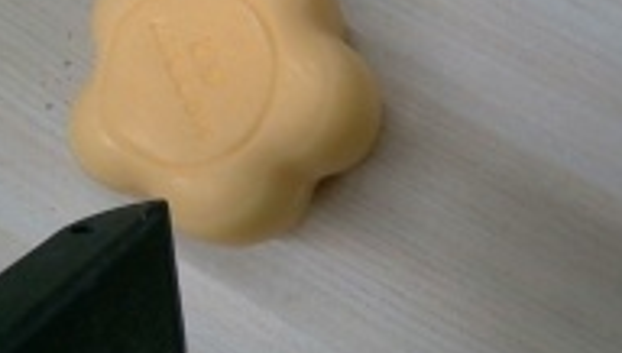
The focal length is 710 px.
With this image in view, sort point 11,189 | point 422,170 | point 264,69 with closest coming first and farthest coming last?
1. point 264,69
2. point 422,170
3. point 11,189

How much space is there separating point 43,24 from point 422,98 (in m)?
0.105

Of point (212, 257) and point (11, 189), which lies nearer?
point (212, 257)

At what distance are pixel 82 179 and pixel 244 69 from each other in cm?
7.1

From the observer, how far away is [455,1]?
0.166 m

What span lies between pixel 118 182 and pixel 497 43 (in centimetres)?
8.8

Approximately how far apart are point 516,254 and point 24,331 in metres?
0.111

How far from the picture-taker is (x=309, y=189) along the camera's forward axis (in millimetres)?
152

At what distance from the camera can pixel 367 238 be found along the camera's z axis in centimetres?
16.6

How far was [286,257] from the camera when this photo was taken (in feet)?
0.567

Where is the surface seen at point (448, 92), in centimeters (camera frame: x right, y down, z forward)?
(3.3, -2.0, 16.4)

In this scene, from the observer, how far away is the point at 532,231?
153mm

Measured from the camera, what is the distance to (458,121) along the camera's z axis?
0.531 feet

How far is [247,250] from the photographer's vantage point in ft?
0.579

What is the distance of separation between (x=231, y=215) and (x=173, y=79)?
2.9 cm

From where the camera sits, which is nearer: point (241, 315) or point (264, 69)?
point (264, 69)

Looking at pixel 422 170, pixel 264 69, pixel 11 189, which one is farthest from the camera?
pixel 11 189

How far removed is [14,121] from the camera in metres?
0.203

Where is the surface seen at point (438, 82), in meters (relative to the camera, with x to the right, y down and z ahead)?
(0.030, -0.022, 0.165)

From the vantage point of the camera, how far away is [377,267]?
16.5 centimetres

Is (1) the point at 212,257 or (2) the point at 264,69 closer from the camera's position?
(2) the point at 264,69

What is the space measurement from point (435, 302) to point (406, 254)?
1.3cm

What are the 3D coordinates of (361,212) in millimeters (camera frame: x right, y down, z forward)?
(12, 8, 168)
